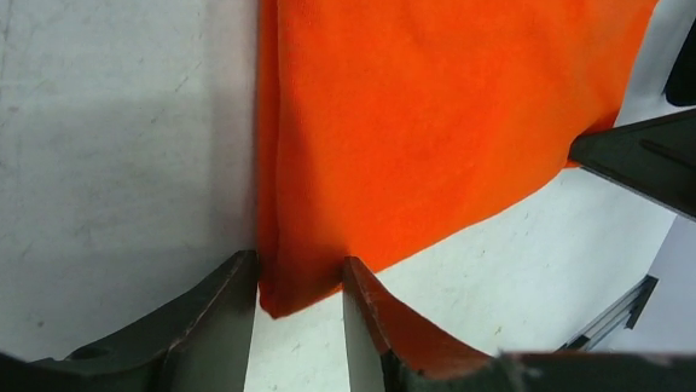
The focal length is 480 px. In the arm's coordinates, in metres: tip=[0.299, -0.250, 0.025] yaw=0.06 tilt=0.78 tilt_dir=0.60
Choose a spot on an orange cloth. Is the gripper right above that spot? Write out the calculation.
Orange cloth: pixel (440, 51)
Spot straight below the gripper: (289, 260)
Gap right in the picture ≈ 0.063 m
Gap up in the picture ≈ 0.056 m
Picture right, in the arm's axes = (cos(yaw), sin(yaw)) = (cos(0.06), sin(0.06)) = (0.998, 0.060)
Picture up, in the arm's axes = (-sin(yaw), cos(yaw)) = (-0.060, 0.998)
Move = gap right * picture right + gap up * picture up = 0.063 * (0.998, 0.060) + 0.056 * (-0.060, 0.998) = (0.060, 0.060) m
New position = tip + move = (0.299, -0.250) + (0.060, 0.060) = (0.359, -0.190) m
Distance to move = sqrt(0.060^2 + 0.060^2) = 0.085 m
Lined up (within 0.02 m)? 0.085 >= 0.02, so no
